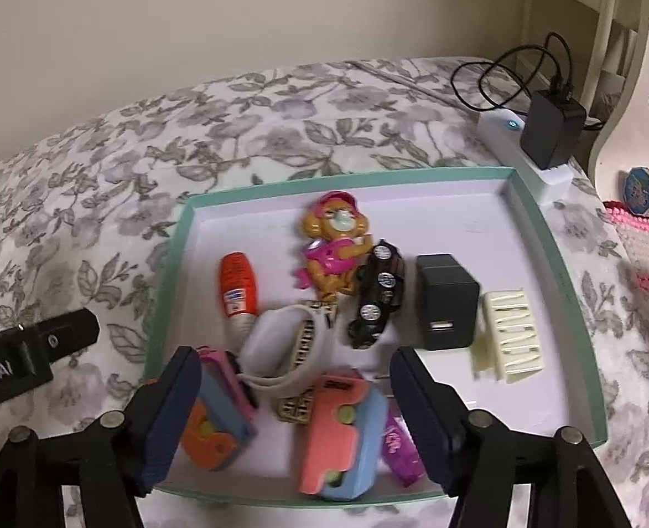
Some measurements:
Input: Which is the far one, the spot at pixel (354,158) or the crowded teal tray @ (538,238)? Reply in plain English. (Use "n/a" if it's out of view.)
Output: From the camera's viewpoint, the farther of the spot at pixel (354,158) and the crowded teal tray @ (538,238) is the spot at pixel (354,158).
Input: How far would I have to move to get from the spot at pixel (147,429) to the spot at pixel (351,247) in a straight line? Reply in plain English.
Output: Between the spot at pixel (147,429) and the spot at pixel (351,247), the distance is 17.9 centimeters.
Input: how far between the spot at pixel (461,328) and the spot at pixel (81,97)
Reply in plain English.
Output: Measured in 3D, the distance from the spot at pixel (461,328) to the spot at pixel (81,97) is 70.2 centimeters.
